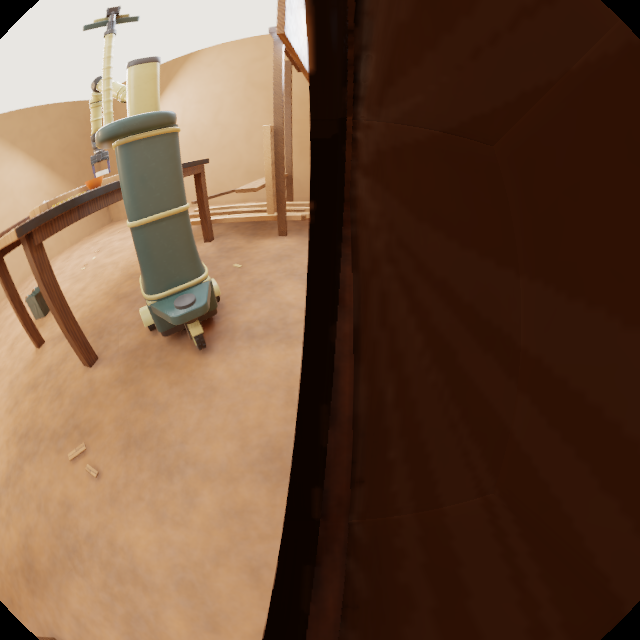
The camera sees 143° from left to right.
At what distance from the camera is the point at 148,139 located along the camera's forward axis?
621 millimetres

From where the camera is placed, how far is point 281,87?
1426 millimetres

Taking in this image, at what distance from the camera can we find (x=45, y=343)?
104.5cm

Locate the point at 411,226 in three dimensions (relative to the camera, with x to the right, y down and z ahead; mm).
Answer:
(103, -105, 263)

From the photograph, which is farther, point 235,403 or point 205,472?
point 235,403

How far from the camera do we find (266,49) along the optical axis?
2.109 m

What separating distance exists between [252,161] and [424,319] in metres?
4.023

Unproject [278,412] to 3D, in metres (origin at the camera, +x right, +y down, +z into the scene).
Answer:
(-0.147, 0.327, 0.860)

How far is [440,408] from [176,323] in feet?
3.283

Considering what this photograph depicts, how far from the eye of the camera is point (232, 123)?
113.22 inches

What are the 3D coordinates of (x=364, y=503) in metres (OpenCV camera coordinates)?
(0.083, 0.341, 0.388)

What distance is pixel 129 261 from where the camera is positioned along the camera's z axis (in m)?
1.998

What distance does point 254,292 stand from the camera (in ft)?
4.878

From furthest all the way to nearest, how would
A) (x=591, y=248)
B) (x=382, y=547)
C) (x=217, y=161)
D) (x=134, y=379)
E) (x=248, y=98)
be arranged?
(x=217, y=161) → (x=248, y=98) → (x=134, y=379) → (x=382, y=547) → (x=591, y=248)

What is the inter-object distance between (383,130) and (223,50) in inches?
166.97

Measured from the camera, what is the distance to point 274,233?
92.24 inches

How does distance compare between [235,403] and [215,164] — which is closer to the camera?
[235,403]

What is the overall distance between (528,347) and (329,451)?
78.3 centimetres

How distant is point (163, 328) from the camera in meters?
1.050

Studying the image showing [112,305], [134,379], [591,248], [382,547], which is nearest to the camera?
[591,248]

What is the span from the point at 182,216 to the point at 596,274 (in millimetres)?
1136

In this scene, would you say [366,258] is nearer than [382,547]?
No

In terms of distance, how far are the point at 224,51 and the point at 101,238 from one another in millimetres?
3486
